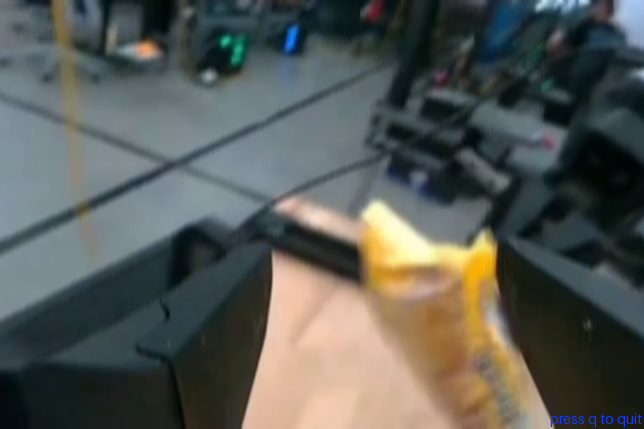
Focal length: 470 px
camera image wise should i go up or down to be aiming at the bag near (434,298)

down

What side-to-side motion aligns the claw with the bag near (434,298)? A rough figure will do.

right by 0.04 m

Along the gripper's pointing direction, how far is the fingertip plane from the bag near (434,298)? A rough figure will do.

0.11 m

